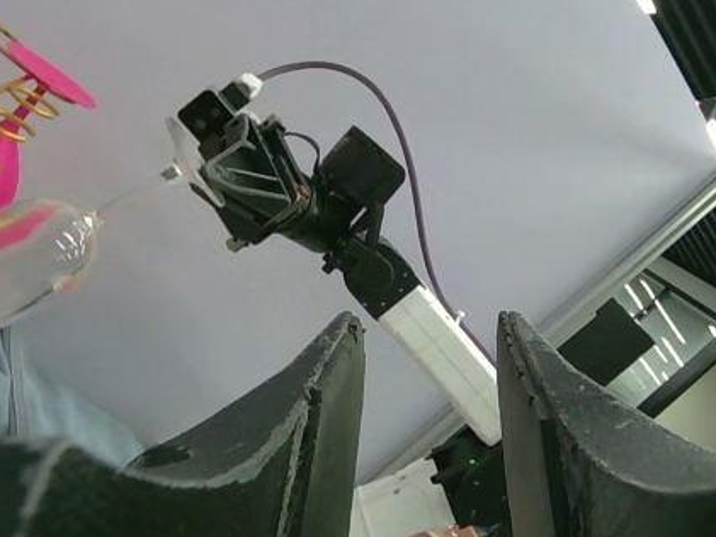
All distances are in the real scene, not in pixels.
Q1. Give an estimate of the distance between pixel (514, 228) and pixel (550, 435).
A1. 908 mm

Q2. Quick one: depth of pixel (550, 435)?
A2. 82 mm

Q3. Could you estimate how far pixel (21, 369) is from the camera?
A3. 792 mm

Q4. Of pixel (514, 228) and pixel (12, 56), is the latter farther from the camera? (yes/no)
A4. No

